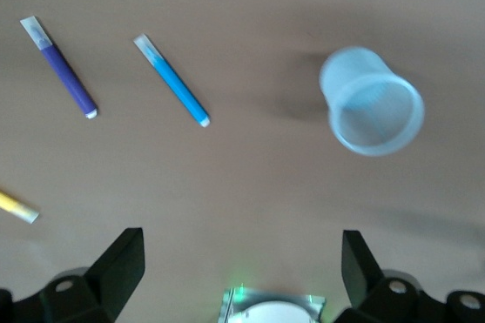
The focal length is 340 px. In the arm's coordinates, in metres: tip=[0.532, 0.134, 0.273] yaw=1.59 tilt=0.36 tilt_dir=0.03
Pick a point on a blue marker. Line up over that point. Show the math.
Blue marker: at (142, 42)
Going straight down, the gripper lands at: (256, 60)
Offset right in the picture ≈ -0.134 m
Offset up in the picture ≈ 0.026 m
Picture right, in the arm's axes = (cos(yaw), sin(yaw)) = (cos(1.59), sin(1.59)) = (-0.019, 1.000)
Picture up, in the arm's axes = (-sin(yaw), cos(yaw)) = (-1.000, -0.019)
Move = offset right * picture right + offset up * picture up = -0.134 * (-0.019, 1.000) + 0.026 * (-1.000, -0.019) = (-0.023, -0.134) m
Target = tip + move = (0.532, 0.134) + (-0.023, -0.134) = (0.509, 0.000) m
Distance to move = sqrt((-0.023)^2 + (-0.134)^2) = 0.136 m
Lined up before moving (within 0.02 m)? 0.136 >= 0.02, so no
